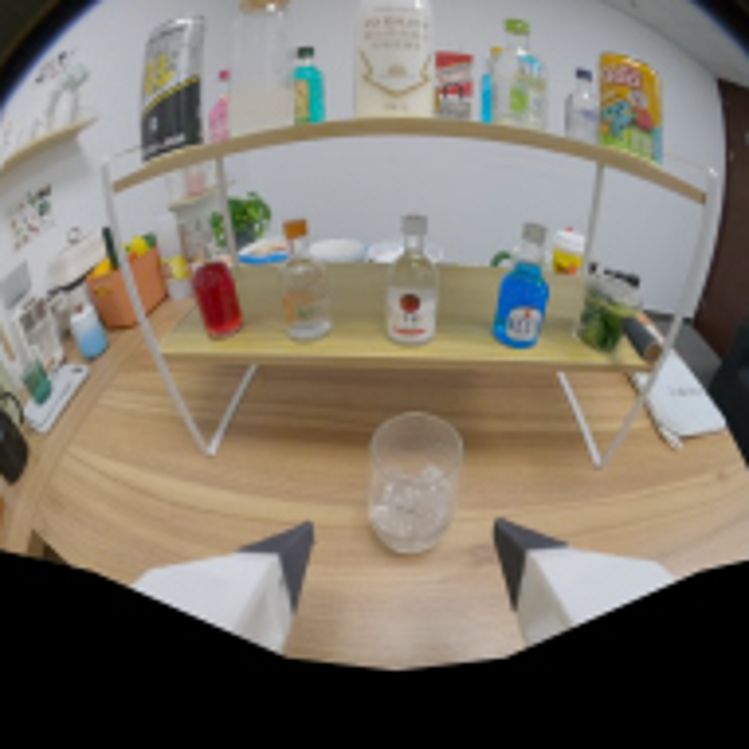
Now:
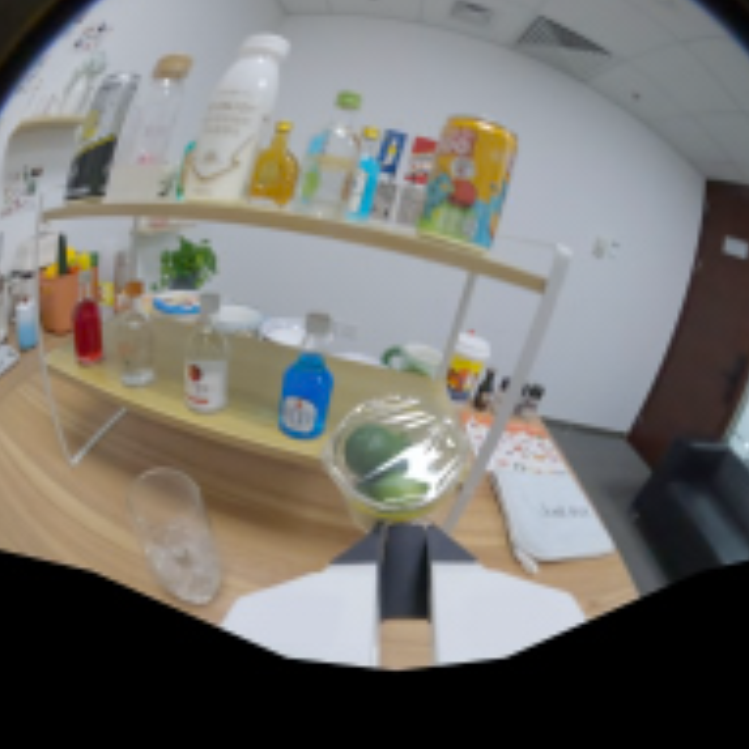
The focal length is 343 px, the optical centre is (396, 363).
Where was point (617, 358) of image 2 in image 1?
[674, 244]
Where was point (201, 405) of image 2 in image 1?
[416, 337]
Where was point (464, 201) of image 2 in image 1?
[646, 126]
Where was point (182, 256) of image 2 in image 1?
[235, 213]
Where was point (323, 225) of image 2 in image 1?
[557, 140]
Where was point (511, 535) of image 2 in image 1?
[655, 415]
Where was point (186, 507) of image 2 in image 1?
[409, 451]
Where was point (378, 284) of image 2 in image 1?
[434, 196]
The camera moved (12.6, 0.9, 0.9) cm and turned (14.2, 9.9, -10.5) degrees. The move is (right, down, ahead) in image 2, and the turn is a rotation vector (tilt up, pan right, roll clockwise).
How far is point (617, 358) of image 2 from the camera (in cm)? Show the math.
In image 1: (674, 244)
Lens distortion: too large to triangulate
Depth ~ 224.9 cm
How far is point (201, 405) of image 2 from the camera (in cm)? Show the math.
In image 1: (416, 337)
Lens distortion: too large to triangulate
Depth ~ 24.8 cm
